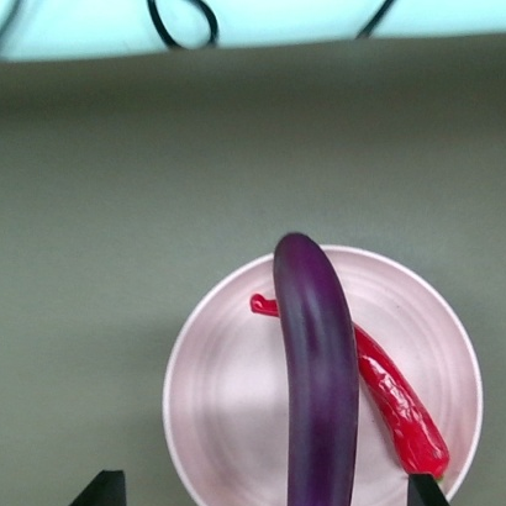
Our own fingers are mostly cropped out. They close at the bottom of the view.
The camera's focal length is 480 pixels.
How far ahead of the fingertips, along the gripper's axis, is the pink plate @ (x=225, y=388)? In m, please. 0.146
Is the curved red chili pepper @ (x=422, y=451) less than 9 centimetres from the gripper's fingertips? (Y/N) N
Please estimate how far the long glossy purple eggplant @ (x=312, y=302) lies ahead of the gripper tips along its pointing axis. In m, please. 0.093
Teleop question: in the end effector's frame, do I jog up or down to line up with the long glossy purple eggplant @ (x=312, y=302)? up
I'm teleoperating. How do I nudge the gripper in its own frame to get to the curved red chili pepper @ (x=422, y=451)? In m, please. 0.085 to the right, 0.039 down, 0.121 forward
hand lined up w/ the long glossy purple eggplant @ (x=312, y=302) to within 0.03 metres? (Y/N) N
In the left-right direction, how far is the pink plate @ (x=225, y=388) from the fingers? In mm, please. 38 to the left
